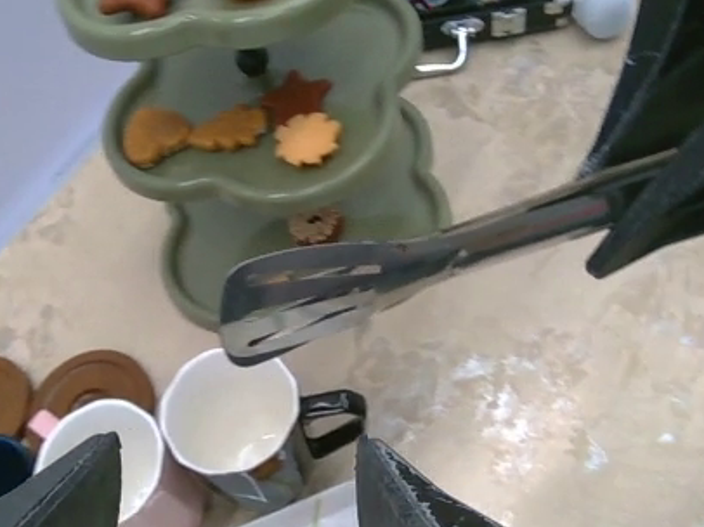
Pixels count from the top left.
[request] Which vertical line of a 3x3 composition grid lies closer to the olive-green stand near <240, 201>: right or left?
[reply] Left
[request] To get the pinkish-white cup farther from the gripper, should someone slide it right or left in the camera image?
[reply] Left
